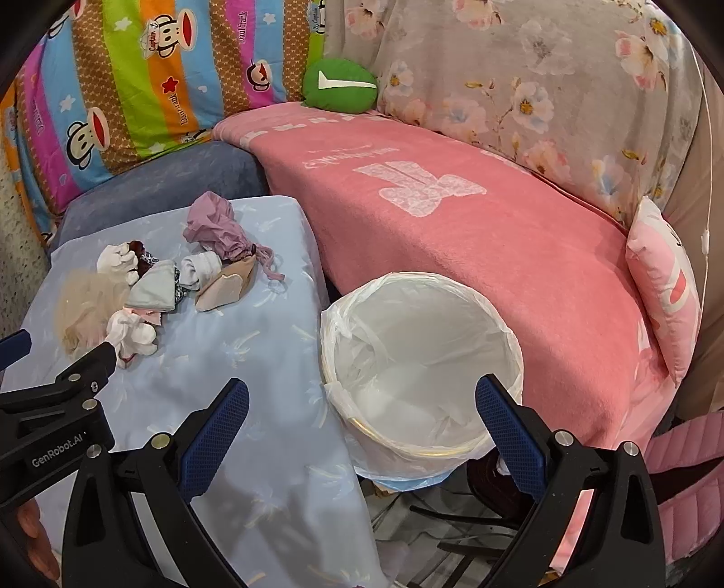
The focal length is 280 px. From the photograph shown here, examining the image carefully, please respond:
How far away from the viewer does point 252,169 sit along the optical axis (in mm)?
758

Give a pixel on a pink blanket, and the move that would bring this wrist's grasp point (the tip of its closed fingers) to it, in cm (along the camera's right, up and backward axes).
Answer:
(475, 253), offset (17.2, 11.6, -27.6)

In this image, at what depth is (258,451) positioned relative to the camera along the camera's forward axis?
0.738ft

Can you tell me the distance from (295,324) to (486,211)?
42.7cm

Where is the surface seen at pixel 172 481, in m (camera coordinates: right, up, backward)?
(-0.050, -0.046, -0.049)

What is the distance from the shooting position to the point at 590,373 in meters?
0.279

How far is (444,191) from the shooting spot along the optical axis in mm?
538

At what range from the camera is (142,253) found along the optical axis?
0.335 meters

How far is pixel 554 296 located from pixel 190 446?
0.459 metres

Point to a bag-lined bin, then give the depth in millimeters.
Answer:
(420,362), 498 millimeters

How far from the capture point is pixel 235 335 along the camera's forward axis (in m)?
0.306

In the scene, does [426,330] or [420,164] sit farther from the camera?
[420,164]

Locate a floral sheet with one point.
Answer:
(543, 81)

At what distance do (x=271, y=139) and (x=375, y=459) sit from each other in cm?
83.7

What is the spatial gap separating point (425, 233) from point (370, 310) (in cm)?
15.3

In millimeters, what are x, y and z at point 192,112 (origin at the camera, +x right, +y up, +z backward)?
(-661, 741, -738)

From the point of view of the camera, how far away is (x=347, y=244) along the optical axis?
0.549 m

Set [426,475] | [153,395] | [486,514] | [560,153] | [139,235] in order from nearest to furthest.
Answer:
[153,395]
[426,475]
[139,235]
[560,153]
[486,514]

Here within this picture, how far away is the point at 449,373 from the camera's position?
1.492 feet

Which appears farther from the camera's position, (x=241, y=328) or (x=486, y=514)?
(x=486, y=514)
